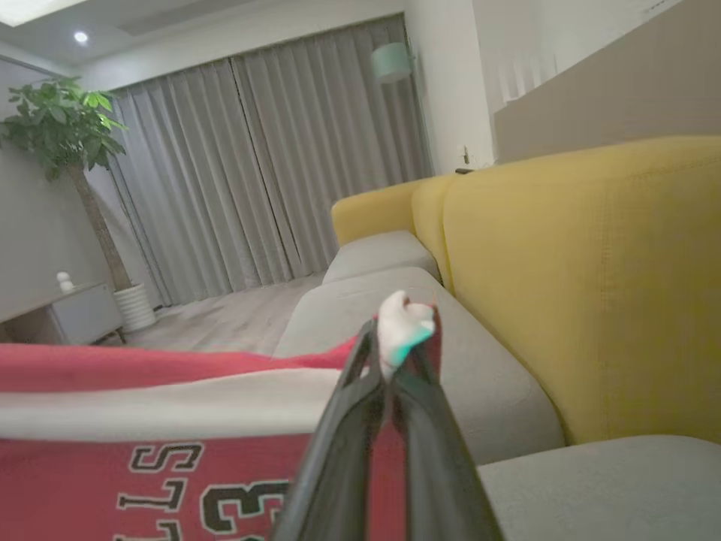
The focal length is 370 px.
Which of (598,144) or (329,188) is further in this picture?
(329,188)

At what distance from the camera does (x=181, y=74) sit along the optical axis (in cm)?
345.3

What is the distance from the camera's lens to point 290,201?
3648mm

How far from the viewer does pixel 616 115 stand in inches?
31.69

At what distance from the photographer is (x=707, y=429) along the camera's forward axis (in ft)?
1.51

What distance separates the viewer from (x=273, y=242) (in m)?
3.73

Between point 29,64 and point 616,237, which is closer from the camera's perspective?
point 616,237

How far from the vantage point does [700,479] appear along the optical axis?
1.038 feet

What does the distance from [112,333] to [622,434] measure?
337.7cm

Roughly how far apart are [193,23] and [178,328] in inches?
100.49

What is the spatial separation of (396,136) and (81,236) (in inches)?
108.72

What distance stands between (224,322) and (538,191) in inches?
100.79

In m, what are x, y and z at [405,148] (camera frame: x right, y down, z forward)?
(0.428, -1.130, 3.526)

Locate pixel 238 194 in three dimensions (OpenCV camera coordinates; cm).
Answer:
(-114.5, -70.5, 364.5)

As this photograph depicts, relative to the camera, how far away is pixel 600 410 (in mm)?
494

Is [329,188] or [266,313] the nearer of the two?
[266,313]

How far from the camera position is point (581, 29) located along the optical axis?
129.6cm

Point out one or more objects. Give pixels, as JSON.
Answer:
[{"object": "garment", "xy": [92, 420]}]
